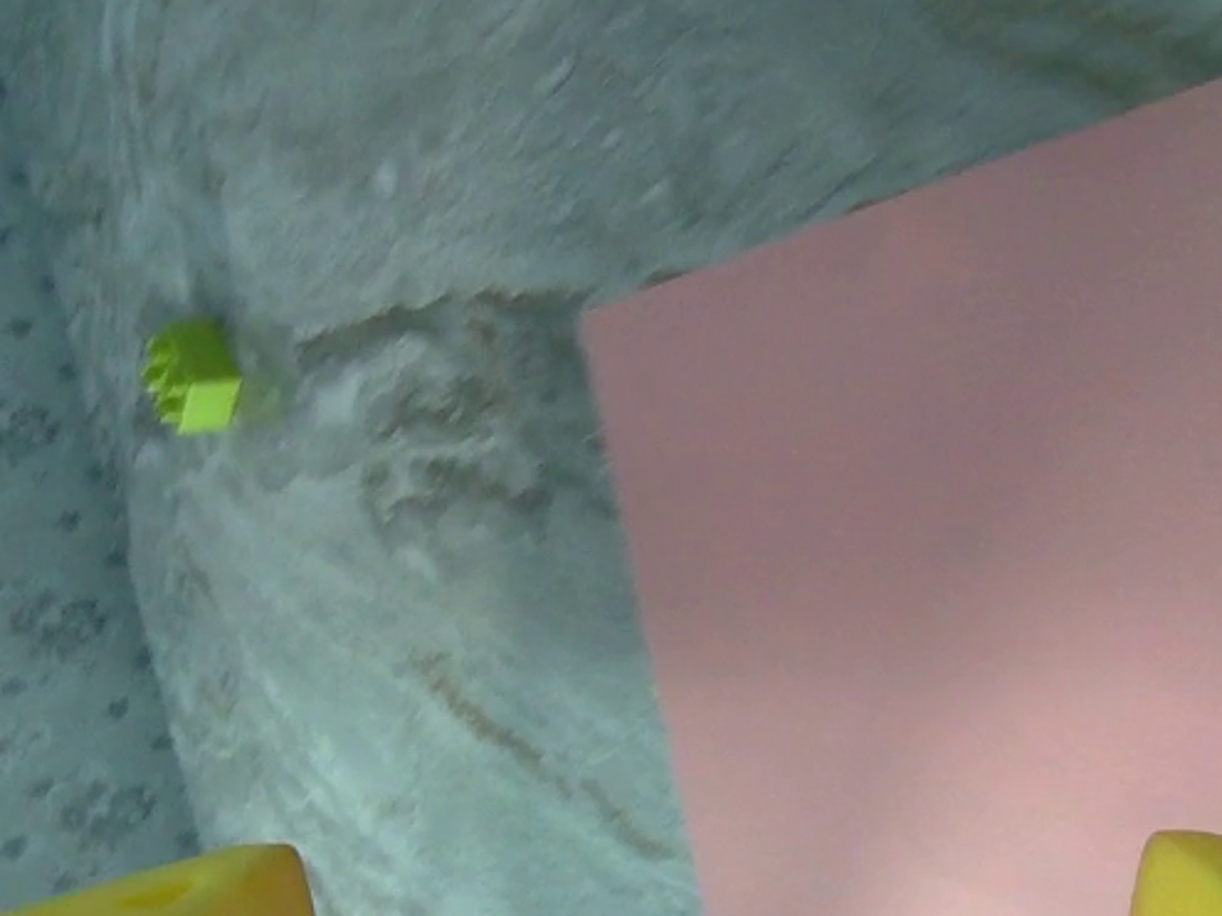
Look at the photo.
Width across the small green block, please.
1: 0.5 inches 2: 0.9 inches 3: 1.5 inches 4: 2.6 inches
3
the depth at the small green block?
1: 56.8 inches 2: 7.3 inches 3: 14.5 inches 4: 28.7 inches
3
